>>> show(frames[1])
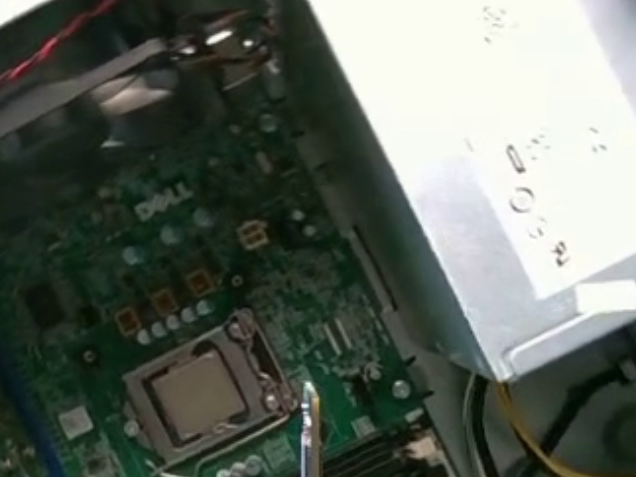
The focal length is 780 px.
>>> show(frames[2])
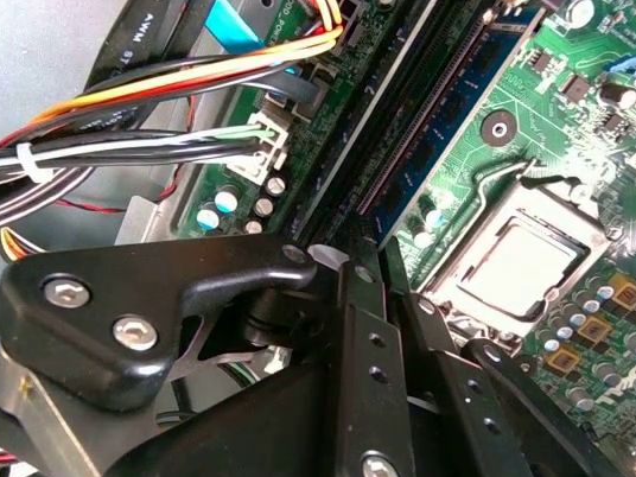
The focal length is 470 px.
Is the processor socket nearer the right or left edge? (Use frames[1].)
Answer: left
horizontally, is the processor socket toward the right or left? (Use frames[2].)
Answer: right
